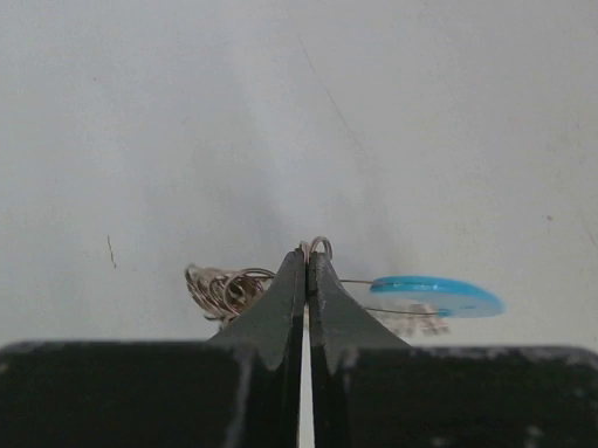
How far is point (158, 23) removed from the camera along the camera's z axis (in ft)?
1.251

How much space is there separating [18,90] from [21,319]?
0.181 m

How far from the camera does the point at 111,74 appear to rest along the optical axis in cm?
36.9

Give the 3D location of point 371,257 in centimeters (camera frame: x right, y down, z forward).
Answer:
(5.4, 2.5, 33.9)

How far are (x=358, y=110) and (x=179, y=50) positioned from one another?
156 millimetres

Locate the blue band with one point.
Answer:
(439, 297)

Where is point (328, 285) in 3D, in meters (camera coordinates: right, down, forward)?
(0.007, 0.015, 0.112)

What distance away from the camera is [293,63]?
1.232 feet

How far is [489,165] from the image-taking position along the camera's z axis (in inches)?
14.11

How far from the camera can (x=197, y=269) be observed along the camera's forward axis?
33.3cm

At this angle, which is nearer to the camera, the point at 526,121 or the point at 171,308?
the point at 171,308

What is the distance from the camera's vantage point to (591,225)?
0.348 m

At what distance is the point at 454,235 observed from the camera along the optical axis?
0.344 metres

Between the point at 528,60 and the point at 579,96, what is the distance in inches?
2.08

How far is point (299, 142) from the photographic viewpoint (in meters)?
0.359

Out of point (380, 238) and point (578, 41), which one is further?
point (578, 41)

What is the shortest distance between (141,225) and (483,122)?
0.283 metres
